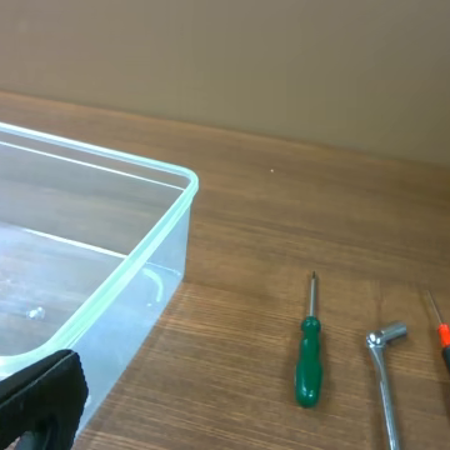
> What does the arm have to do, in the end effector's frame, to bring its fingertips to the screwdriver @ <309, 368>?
right by 1.7 centimetres, down by 13.5 centimetres, forward by 14.0 centimetres
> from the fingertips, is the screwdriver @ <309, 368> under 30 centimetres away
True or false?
true
